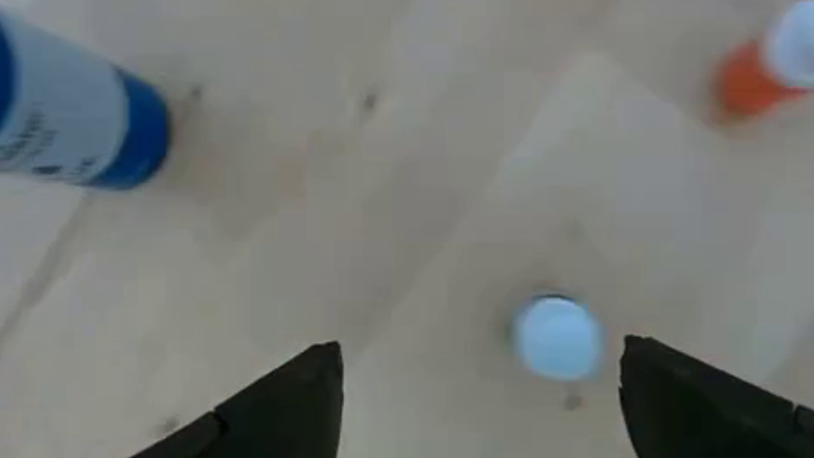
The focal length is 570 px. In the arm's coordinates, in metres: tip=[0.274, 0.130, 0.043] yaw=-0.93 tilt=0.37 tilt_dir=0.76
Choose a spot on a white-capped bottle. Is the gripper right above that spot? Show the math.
White-capped bottle: pixel (559, 337)
Where the gripper would land: (469, 324)
Offset right in the picture ≈ 0.021 m
Offset up in the picture ≈ -0.001 m
Picture right, in the arm's axes = (cos(yaw), sin(yaw)) = (cos(-0.93), sin(-0.93)) = (0.598, -0.802)
Picture up, in the arm's axes = (-sin(yaw), cos(yaw)) = (0.802, 0.598)
Move = offset right × picture right + offset up × picture up = 0.021 × (0.598, -0.802) + (-0.001) × (0.802, 0.598) = (0.012, -0.017) m
New position = tip + move = (0.274, 0.130) + (0.012, -0.017) = (0.286, 0.113) m
Distance to move = √(0.012² + (-0.017)²) = 0.021 m
Lined up (within 0.02 m)? 0.021 ≥ 0.02, so no
